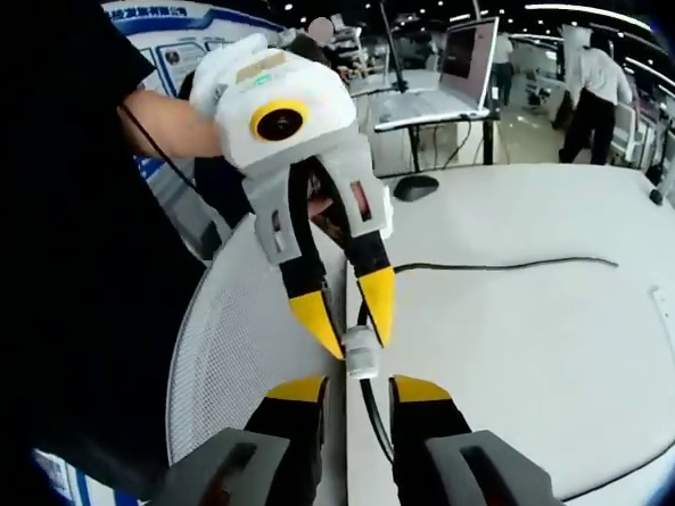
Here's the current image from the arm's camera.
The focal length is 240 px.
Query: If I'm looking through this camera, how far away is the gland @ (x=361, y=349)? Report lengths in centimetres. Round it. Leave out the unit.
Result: 13
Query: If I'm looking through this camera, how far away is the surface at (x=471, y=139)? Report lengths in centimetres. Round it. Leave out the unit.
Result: 160
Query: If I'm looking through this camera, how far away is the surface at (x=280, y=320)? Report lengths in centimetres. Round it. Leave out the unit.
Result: 29
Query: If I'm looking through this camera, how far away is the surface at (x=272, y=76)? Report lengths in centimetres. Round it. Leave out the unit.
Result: 8
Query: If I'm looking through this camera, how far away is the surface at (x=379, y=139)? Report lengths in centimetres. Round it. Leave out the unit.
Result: 166
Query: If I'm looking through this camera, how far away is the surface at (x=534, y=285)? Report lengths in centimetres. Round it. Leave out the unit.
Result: 26
